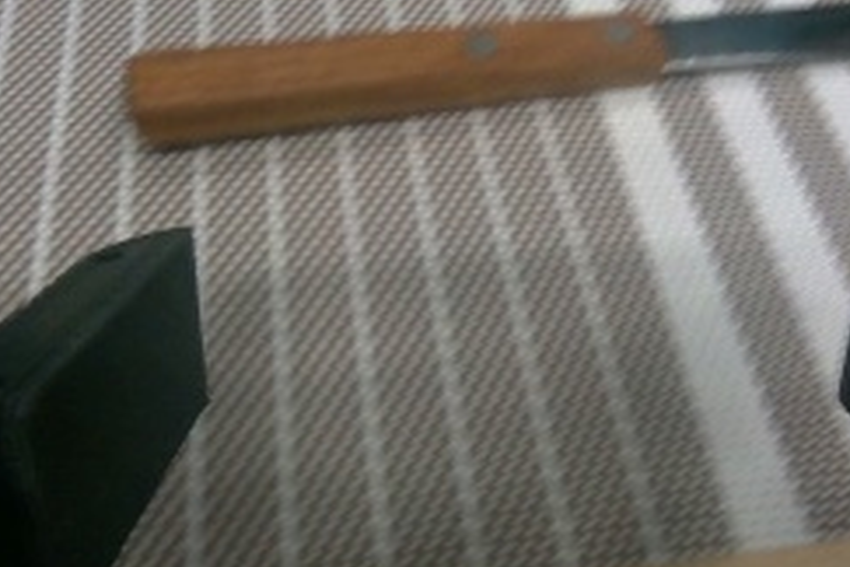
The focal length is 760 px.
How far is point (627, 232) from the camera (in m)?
0.135
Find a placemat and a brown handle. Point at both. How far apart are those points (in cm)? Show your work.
Placemat: at (529, 288), depth ~ 12.8 cm
Brown handle: at (229, 92), depth ~ 13.3 cm
Difference across the image ~ 6.2 cm
Depth difference = 13.3 - 12.8 = 0.5 cm
Total distance = sqrt(difference across the image**2 + depth difference**2) = sqrt(6.2**2 + 0.5**2) = 6.2 cm
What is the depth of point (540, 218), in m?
0.136
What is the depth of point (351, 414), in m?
0.115
